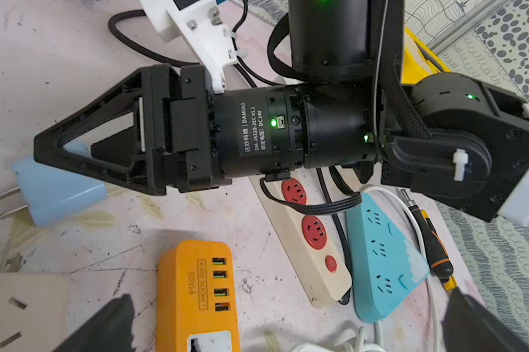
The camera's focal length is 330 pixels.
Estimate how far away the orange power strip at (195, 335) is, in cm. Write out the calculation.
Real size ≈ 5.7 cm
Opposite edges: (156, 335), (239, 335)
Apparent size = 239 − 156 = 83 px
Depth = focal length × real size ÷ apparent size = 330 × 5.7 ÷ 83 = 22.7 cm
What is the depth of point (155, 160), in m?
0.17
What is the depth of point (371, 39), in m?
0.18
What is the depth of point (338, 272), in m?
0.35
